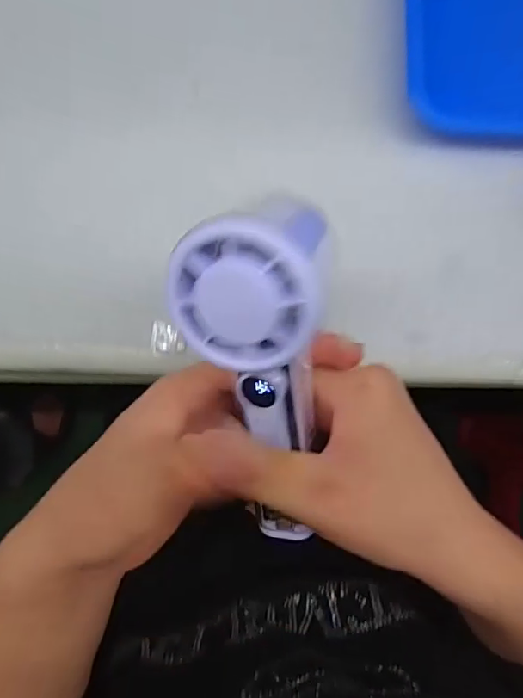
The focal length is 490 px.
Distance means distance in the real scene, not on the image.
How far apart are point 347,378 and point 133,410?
0.327 ft

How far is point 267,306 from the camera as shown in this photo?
170mm

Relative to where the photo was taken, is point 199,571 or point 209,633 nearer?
point 209,633

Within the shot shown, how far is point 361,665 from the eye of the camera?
291 mm

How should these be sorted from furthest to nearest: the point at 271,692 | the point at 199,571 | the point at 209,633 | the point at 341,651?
1. the point at 199,571
2. the point at 209,633
3. the point at 341,651
4. the point at 271,692

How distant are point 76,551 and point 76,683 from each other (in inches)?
4.14

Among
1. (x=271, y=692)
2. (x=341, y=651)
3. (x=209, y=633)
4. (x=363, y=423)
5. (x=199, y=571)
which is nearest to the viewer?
(x=363, y=423)

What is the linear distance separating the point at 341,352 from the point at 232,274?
10.3 cm

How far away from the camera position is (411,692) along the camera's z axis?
0.27 meters

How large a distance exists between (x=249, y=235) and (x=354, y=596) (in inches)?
10.71

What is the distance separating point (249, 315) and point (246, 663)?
23.8cm

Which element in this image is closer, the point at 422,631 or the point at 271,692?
the point at 271,692

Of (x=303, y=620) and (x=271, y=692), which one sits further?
(x=303, y=620)

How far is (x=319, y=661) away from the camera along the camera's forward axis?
0.30 m

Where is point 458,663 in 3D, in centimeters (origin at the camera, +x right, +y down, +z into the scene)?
(11.0, 17.4, 27.9)

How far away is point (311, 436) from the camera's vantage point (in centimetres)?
22.8

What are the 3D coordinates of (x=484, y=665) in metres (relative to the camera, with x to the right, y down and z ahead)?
(0.122, 0.172, 0.273)

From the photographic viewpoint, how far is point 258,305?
0.17 meters

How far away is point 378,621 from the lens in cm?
31.5

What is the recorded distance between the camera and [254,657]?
305 mm

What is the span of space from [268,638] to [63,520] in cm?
16.9

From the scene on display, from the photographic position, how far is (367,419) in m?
0.21

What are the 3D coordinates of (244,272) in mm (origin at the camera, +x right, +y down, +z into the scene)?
(-6, -27, 167)
